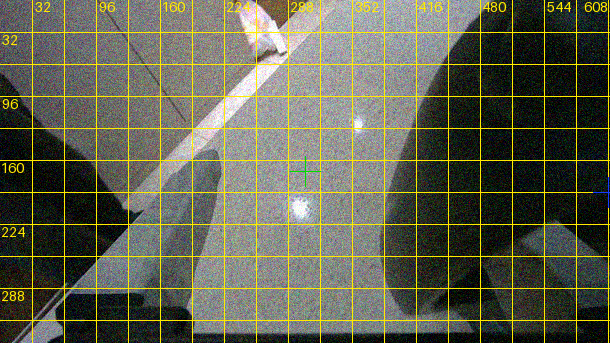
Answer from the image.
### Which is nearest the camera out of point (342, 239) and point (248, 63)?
point (342, 239)

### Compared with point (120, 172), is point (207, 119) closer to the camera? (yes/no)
no

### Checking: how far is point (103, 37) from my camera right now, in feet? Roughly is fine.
about 4 feet

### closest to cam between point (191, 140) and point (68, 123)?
point (68, 123)

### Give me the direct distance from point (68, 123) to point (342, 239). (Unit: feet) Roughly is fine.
about 4 feet

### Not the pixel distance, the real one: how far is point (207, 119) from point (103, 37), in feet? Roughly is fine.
about 2 feet

